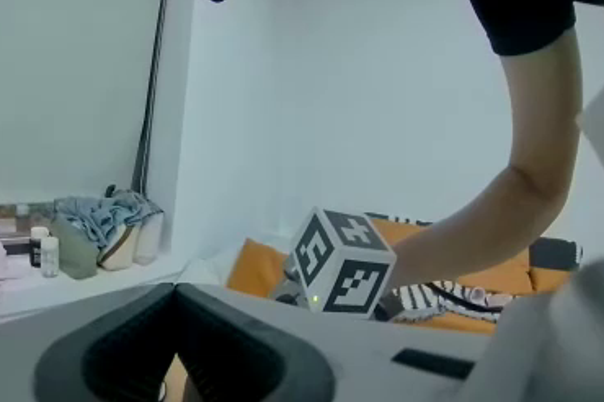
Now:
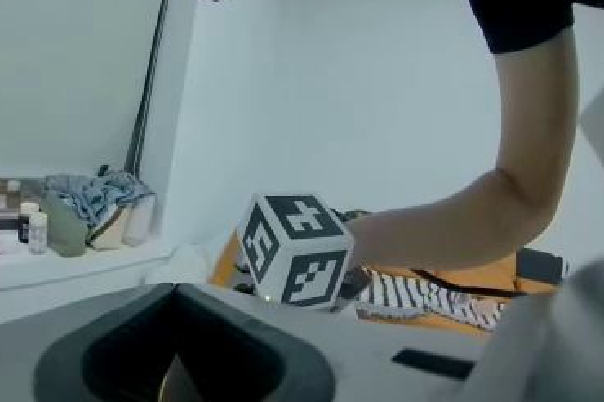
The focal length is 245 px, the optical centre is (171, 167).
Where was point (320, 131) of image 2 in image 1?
[324, 136]
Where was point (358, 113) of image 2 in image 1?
[360, 116]
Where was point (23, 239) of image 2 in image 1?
[35, 263]
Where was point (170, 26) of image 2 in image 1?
[169, 40]
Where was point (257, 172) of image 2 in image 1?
[263, 181]
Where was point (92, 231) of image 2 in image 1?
[102, 252]
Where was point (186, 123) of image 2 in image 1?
[190, 139]
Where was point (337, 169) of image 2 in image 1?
[343, 173]
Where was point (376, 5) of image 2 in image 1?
[369, 6]
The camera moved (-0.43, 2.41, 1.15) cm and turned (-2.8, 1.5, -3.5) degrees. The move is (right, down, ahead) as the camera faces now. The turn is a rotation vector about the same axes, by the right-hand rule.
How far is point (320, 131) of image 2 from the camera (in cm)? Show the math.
Same point in image 1: (324, 136)
Lens distortion: too large to triangulate
Depth by eye: about 160.1 cm
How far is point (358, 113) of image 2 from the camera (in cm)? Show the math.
Same point in image 1: (360, 116)
Lens distortion: too large to triangulate
Depth by eye: about 141.2 cm
